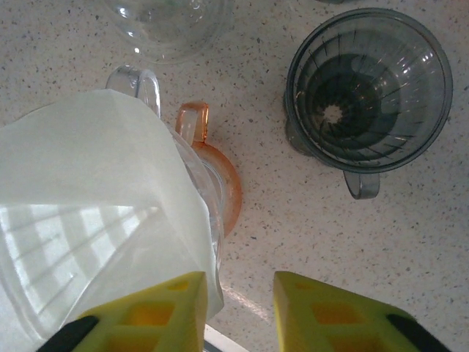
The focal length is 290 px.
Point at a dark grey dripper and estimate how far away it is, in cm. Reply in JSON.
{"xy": [366, 88], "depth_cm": 23.1}
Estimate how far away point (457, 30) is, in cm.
25.8
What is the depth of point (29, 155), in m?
0.116
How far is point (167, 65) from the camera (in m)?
0.270
